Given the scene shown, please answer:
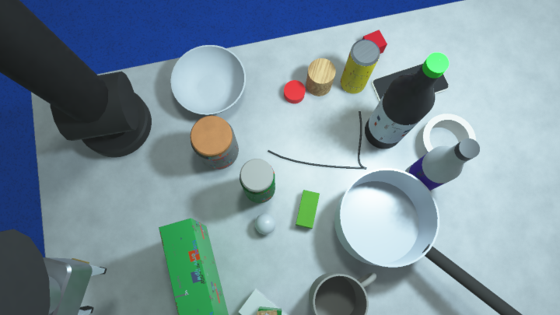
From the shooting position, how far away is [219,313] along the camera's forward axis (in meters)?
0.681

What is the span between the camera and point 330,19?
171.6cm

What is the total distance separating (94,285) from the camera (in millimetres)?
785

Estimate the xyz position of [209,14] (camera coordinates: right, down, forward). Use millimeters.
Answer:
(-288, -583, 1720)

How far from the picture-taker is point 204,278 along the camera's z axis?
2.115 ft

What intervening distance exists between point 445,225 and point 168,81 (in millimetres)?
631

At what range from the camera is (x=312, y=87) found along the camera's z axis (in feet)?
2.792

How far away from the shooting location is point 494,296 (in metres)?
0.674

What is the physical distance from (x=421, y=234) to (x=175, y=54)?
1246mm

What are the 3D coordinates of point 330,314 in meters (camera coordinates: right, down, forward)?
(0.093, 0.289, 0.772)

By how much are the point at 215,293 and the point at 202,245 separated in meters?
0.082

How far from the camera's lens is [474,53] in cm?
90.7

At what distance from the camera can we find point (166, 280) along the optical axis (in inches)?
31.04

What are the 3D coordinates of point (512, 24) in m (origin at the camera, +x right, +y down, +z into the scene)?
(0.504, -0.287, 0.924)

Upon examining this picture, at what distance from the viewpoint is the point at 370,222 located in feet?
2.669
